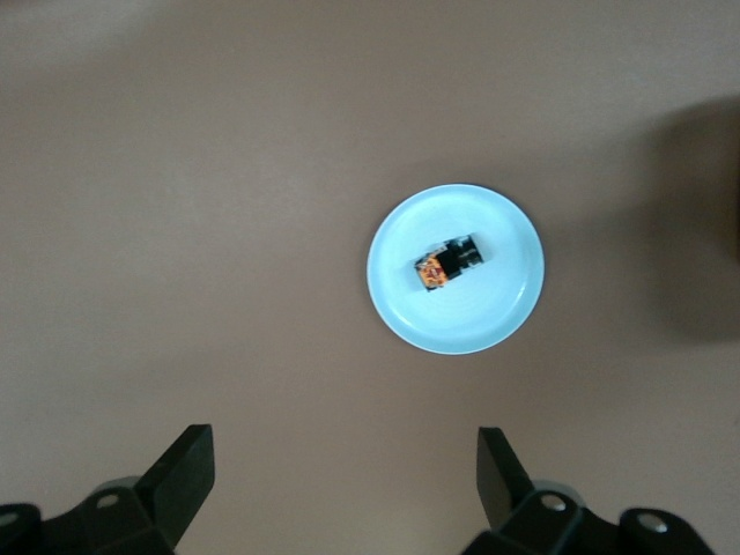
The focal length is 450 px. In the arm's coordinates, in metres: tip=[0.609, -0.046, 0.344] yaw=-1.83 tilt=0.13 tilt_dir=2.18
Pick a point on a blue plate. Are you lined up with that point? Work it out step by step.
Blue plate: at (458, 318)
Going straight down, the gripper lands at: (390, 281)
Error right in the picture: about 0.076 m
Error up in the picture: about -0.043 m
Picture right, in the arm's axes = (cos(yaw), sin(yaw)) = (cos(-1.83), sin(-1.83)) = (-0.256, -0.967)
Picture up, in the arm's axes = (-sin(yaw), cos(yaw)) = (0.967, -0.256)
Move = error right * picture right + error up * picture up = 0.076 * (-0.256, -0.967) + (-0.043) * (0.967, -0.256) = (-0.061, -0.062) m
Target = tip + move = (0.609, -0.046) + (-0.061, -0.062) = (0.548, -0.108) m
Length of the move = sqrt((-0.061)^2 + (-0.062)^2) = 0.087 m
Lined up (within 0.02 m)? 0.087 >= 0.02, so no
